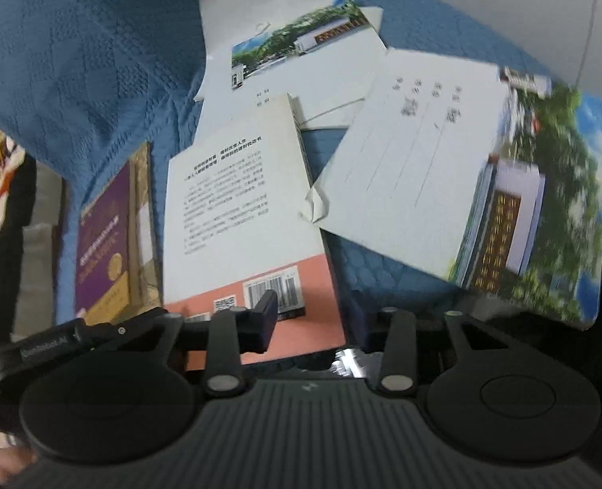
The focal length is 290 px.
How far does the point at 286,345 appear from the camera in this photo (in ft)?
0.515

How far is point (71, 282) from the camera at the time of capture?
0.364 m

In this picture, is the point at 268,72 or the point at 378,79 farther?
the point at 268,72

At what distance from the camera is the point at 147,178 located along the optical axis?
30.9 cm

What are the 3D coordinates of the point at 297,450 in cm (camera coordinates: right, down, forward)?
(-0.1, 3.5, 4.1)

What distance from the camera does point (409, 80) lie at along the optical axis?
0.188 metres

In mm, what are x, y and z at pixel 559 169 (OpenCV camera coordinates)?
(158, -43, 124)

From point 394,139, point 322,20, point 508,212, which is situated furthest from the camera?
point 322,20

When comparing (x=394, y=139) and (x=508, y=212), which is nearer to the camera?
(x=508, y=212)

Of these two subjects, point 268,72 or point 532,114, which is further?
point 268,72

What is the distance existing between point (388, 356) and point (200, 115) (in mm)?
328

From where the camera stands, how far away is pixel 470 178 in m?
0.150

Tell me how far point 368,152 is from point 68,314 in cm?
47.5

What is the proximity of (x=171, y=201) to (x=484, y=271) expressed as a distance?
0.825 ft

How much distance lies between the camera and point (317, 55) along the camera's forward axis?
9.63 inches

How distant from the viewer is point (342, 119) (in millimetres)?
208

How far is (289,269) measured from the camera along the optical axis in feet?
0.573

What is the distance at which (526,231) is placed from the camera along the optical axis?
12.6cm

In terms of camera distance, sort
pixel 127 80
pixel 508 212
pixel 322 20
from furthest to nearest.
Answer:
1. pixel 127 80
2. pixel 322 20
3. pixel 508 212

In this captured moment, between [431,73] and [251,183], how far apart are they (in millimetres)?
164

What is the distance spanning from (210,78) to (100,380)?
0.368 m

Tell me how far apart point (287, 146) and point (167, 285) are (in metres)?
0.144

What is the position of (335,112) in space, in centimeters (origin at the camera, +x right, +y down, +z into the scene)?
(2.7, -10.4, 21.4)
